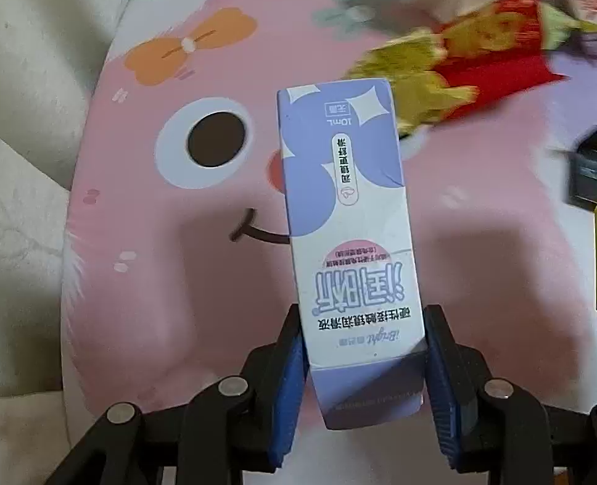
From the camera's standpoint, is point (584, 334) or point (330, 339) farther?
point (584, 334)

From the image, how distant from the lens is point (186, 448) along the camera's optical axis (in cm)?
6.5

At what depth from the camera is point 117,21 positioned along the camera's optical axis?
0.292 m

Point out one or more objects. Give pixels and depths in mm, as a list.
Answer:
- pink cartoon sheet [164,298]: 211 mm
- tall purple-and-white box [346,210]: 108 mm

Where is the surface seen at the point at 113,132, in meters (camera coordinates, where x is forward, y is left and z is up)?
(0.250, 0.139, 0.077)

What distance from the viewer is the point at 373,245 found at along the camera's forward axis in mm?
107

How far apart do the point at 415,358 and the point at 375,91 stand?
0.270 feet

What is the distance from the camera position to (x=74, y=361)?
20.6 cm

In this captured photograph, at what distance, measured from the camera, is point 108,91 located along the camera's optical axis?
0.264m

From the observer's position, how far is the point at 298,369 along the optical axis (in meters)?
0.102

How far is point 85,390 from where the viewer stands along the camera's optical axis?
200 mm

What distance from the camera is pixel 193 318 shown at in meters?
0.206

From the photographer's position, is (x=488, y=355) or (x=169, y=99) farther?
(x=169, y=99)

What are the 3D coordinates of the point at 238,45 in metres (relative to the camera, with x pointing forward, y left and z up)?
(0.260, 0.050, 0.147)

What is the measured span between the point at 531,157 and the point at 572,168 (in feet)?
0.105

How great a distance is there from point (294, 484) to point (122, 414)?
13.8 cm

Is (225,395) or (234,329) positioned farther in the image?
(234,329)

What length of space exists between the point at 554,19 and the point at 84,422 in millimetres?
430
